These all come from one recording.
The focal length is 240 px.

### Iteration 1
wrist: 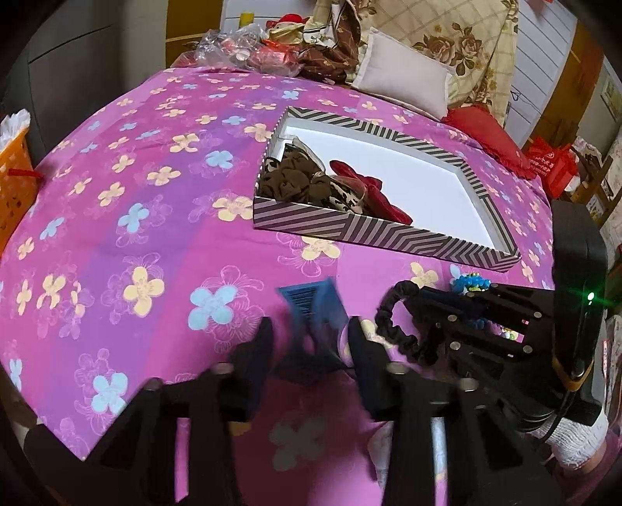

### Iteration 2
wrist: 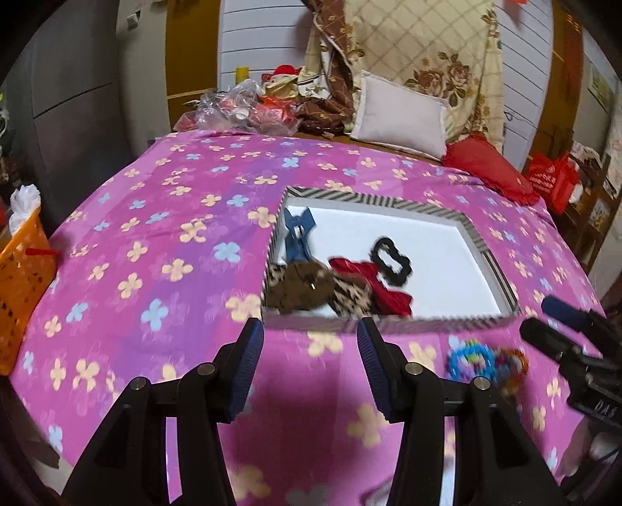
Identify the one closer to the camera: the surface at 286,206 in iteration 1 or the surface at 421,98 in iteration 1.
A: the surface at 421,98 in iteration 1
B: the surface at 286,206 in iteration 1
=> B
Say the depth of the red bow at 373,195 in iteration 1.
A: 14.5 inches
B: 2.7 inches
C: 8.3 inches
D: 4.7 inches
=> C
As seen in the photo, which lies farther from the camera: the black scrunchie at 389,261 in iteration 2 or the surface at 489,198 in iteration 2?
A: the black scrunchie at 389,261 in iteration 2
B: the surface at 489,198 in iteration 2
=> B
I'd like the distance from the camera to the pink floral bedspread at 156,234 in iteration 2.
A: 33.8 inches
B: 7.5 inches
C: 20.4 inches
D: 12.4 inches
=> D
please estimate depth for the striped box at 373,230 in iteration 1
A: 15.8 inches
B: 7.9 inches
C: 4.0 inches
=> B
